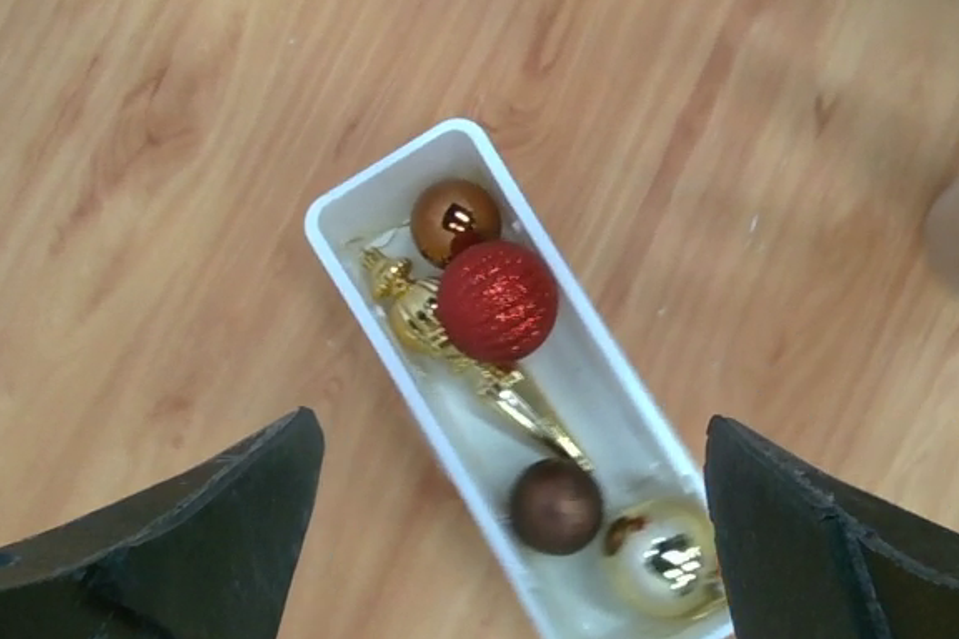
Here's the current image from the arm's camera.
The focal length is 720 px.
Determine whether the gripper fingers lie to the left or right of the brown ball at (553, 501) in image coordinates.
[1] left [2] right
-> 1
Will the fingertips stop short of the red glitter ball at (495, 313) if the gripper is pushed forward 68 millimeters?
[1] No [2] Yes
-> 2
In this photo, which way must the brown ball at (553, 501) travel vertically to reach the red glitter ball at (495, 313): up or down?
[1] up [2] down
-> 1
